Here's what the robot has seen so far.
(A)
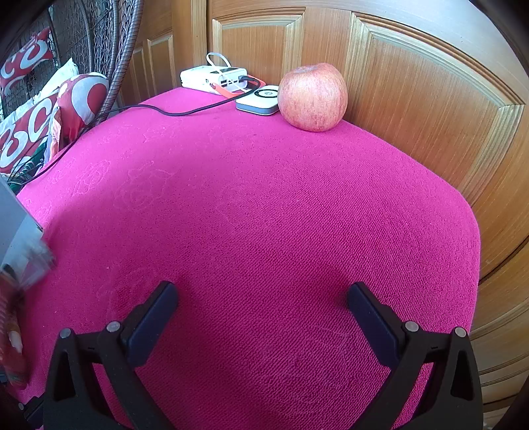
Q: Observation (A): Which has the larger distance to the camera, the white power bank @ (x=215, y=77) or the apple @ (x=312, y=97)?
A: The white power bank sits farther back.
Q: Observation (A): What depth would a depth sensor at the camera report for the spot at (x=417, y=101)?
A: Maybe 16.3 centimetres.
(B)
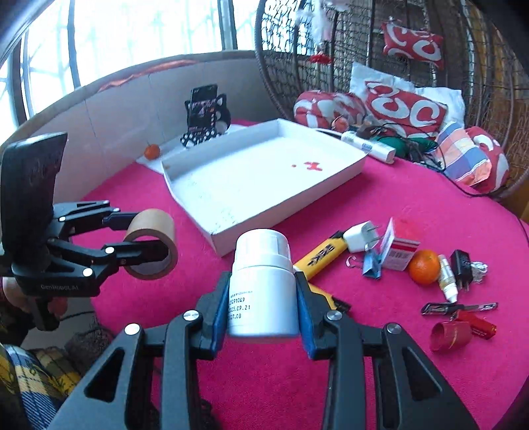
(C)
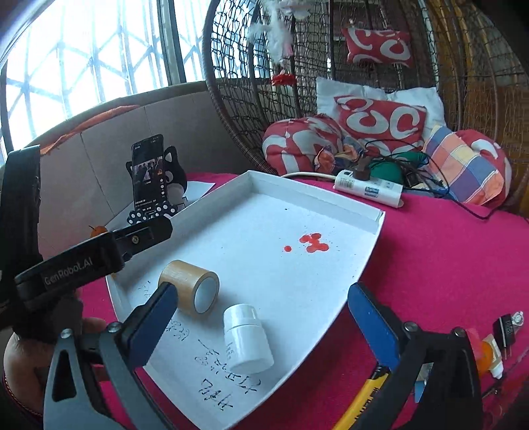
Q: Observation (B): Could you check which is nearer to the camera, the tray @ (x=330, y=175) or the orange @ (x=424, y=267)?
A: The orange, it seems.
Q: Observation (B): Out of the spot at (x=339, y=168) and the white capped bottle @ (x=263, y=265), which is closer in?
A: I'd say the white capped bottle @ (x=263, y=265).
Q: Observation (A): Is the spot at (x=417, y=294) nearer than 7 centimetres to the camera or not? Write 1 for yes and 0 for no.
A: 0
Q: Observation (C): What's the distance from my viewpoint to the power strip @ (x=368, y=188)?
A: About 30.8 centimetres.
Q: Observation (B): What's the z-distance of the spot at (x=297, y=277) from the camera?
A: Approximately 10.5 centimetres.
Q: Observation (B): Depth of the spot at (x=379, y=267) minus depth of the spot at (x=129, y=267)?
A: It's 5.1 centimetres deeper.
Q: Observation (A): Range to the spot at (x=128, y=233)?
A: About 13.5 centimetres.
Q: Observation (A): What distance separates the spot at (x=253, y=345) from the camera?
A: It's roughly 9.6 centimetres from the lens.
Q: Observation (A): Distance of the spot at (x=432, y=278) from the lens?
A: It's roughly 11.3 centimetres from the lens.
